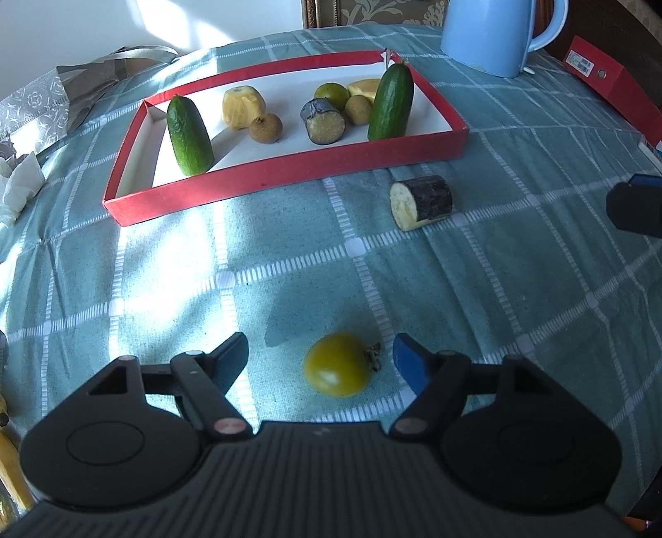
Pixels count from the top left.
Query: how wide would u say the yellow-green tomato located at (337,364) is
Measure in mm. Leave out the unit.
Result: 36
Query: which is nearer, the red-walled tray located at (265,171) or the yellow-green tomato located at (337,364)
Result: yellow-green tomato
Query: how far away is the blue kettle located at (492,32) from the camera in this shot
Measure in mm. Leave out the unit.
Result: 318
